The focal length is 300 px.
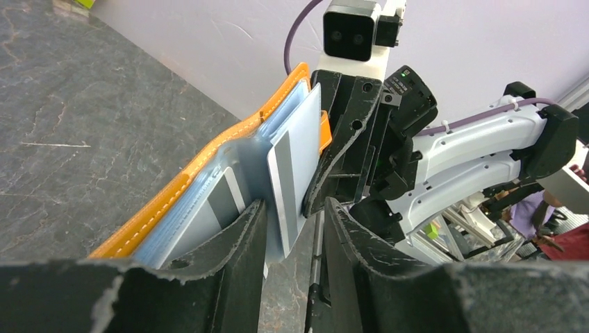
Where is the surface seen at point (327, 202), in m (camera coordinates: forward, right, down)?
(0.134, 0.013, 0.016)

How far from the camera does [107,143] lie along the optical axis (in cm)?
41.5

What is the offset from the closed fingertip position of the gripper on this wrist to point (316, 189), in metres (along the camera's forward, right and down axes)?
(0.032, 0.012, -0.005)

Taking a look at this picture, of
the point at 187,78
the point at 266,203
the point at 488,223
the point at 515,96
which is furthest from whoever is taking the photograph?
the point at 488,223

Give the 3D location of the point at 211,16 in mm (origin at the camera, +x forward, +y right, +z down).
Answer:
(666, -196, -338)

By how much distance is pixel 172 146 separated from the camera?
1.633ft

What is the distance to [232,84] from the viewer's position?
28.64 inches

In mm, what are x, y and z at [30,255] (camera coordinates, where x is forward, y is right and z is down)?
(270, -243, 80)

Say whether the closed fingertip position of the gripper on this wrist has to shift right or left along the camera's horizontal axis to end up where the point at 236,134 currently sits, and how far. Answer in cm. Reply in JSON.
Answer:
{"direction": "left", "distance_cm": 2.3}

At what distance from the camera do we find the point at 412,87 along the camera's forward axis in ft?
0.998

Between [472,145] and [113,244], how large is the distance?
16.01 inches

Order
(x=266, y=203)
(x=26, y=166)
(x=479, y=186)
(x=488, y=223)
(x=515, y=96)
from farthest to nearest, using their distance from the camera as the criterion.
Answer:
(x=488, y=223), (x=479, y=186), (x=515, y=96), (x=26, y=166), (x=266, y=203)

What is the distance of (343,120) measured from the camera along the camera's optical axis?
0.727ft

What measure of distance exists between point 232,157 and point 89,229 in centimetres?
28.9

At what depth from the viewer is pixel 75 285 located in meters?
0.033

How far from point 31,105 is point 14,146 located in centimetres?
8.1

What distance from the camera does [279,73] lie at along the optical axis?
70.8 cm

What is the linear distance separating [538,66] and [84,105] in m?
0.878

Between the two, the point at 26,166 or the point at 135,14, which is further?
the point at 135,14

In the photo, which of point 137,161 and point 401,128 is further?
point 137,161

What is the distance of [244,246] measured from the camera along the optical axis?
0.089 metres

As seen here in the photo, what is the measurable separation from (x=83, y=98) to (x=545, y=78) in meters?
0.904

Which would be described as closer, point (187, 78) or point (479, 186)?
point (479, 186)

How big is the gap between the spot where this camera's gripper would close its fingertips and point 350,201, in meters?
0.102

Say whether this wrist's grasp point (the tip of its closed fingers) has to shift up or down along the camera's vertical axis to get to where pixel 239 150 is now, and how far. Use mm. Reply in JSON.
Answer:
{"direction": "up", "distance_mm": 25}

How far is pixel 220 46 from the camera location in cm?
69.2
